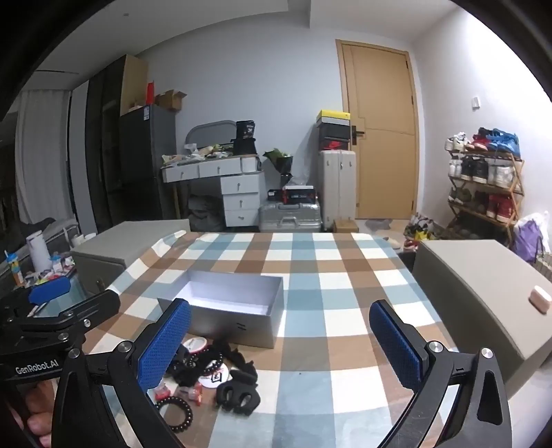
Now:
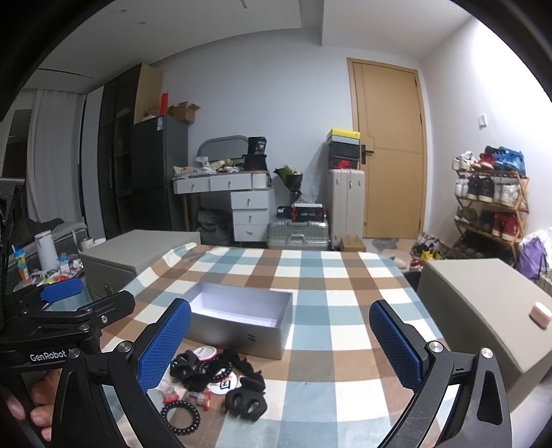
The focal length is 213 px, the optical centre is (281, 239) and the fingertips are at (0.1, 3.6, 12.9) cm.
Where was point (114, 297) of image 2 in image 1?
[98, 297]
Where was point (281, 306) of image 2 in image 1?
[272, 292]
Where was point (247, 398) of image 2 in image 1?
[239, 392]
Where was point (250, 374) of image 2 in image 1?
[242, 365]
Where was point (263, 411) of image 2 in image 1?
[256, 405]
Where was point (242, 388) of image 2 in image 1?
[233, 381]
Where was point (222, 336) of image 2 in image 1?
[212, 326]
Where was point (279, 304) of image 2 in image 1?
[271, 290]
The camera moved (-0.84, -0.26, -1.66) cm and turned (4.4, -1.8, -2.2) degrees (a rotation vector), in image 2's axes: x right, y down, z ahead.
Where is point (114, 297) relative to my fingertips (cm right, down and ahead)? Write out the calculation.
Match in image 1: (98, 297)
Lens distortion: too large to triangulate
Estimated depth ≈ 11.2 cm
Right of the camera ≈ -11.8 cm
Down from the camera ≈ 4.1 cm
From the fingertips = (right, down, depth) - fingertips = (-11.8, 4.1, 11.2) - (0.1, 3.6, 12.9) = (-11.9, 0.5, -1.7) cm
Is that point where the fingertips would close? no
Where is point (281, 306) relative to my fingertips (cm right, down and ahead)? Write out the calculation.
Match in image 1: (272, 292)
Lens distortion: small
Without the rotation = (272, 292) rotated by (-4.4, 1.8, 2.2) degrees = (276, 309)
Parallax in x = 276 - 281 = -5 px, too small to triangulate
Estimated depth ≈ 35.5 cm
Right of the camera ≈ 0.0 cm
Down from the camera ≈ 11.6 cm
From the fingertips = (right, down, depth) - fingertips = (0.0, 11.6, 35.5) - (0.1, 3.6, 12.9) = (-0.1, 8.0, 22.6) cm
Is that point where the fingertips would close? no
